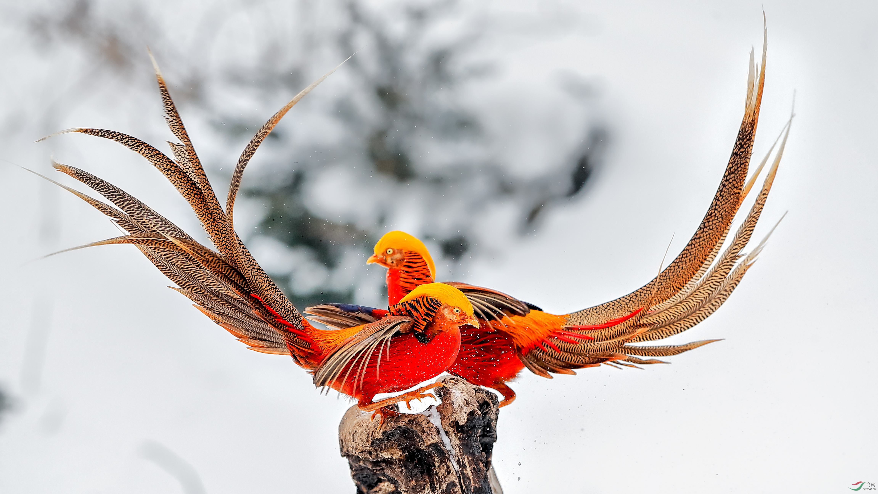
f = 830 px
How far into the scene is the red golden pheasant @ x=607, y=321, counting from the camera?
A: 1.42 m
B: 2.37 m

A

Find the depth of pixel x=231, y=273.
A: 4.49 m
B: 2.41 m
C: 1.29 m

C

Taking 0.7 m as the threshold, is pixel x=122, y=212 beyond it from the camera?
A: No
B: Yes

B

